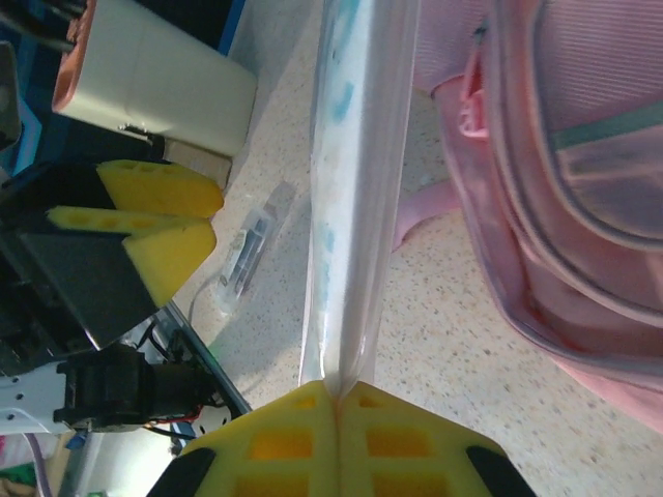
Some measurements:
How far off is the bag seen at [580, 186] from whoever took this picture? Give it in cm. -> About 16.6 centimetres.
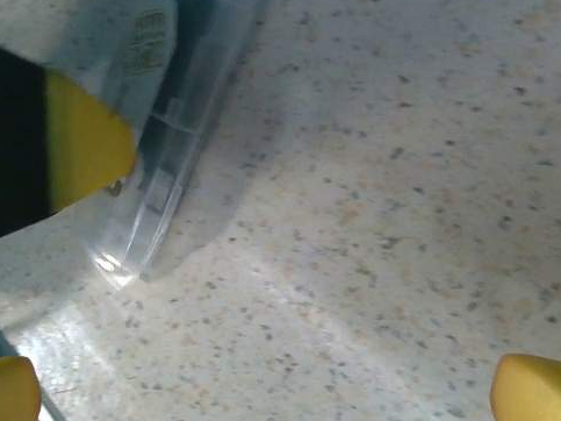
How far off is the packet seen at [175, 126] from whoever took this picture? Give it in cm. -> About 16.9 centimetres.
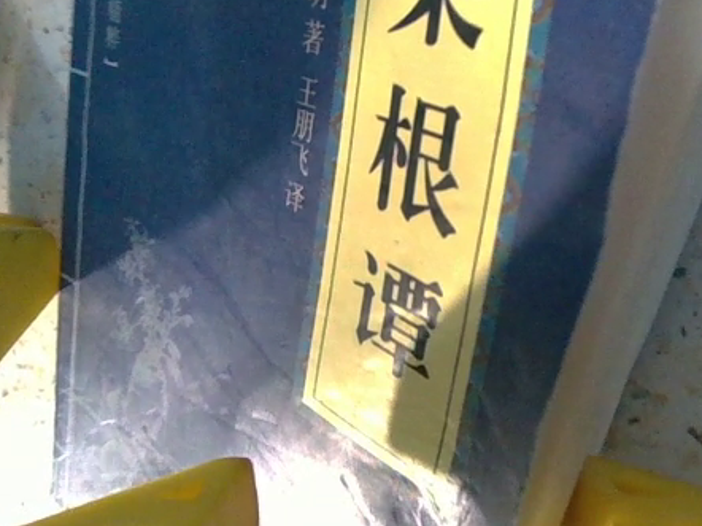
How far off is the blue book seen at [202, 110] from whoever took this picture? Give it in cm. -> About 11.3 centimetres.
